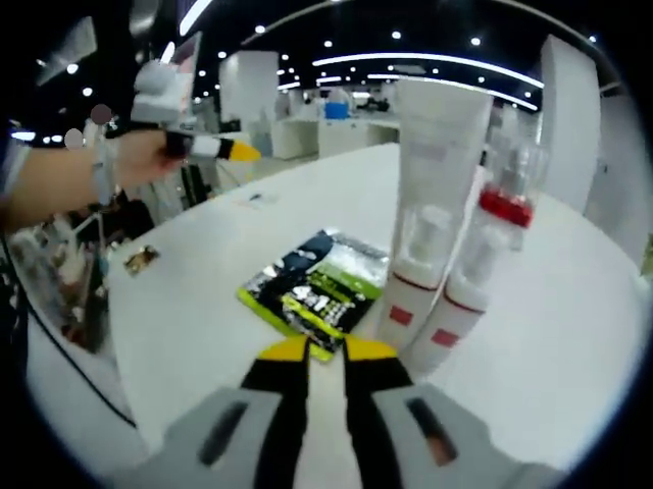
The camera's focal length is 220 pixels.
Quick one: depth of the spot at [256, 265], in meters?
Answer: 0.244 m
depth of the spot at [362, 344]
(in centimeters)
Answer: 9.5 cm
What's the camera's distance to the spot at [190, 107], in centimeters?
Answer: 33.6 cm
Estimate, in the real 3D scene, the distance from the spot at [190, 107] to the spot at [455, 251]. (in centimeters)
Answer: 58.6 cm
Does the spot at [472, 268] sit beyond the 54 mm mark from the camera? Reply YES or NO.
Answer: YES
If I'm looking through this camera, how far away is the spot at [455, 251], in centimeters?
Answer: 25.7 cm
